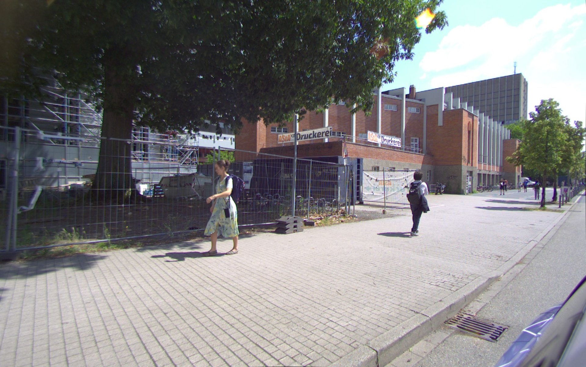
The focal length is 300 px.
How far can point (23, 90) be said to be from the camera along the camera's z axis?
559 inches

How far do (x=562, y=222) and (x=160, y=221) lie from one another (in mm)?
14247

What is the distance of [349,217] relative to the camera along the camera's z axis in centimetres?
1111

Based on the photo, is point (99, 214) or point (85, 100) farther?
point (85, 100)

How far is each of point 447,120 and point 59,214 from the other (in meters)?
35.4

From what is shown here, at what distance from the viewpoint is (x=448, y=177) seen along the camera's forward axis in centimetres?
3362

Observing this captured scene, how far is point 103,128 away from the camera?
12296 millimetres

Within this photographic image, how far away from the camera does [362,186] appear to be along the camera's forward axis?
1775 centimetres

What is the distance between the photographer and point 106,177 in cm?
1213

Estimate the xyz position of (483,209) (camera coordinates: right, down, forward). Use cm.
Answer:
(1021, 146, 1590)

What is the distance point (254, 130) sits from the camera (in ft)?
93.1

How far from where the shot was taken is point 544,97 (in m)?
17.8

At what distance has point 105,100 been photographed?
1092cm

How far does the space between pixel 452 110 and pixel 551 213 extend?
21626 mm

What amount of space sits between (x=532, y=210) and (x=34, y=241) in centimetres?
1990

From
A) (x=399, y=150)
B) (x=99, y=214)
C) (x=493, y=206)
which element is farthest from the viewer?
(x=399, y=150)

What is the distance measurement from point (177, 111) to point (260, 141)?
16830 millimetres

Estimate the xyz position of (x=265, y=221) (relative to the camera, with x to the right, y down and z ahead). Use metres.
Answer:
(-0.73, 1.25, 9.47)

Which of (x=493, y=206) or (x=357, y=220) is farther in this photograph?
(x=493, y=206)

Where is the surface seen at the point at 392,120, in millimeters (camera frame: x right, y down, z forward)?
(11454, -6325, 33710)

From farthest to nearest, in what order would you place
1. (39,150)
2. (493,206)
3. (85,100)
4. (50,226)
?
1. (39,150)
2. (493,206)
3. (85,100)
4. (50,226)

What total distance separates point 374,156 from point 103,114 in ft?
63.2
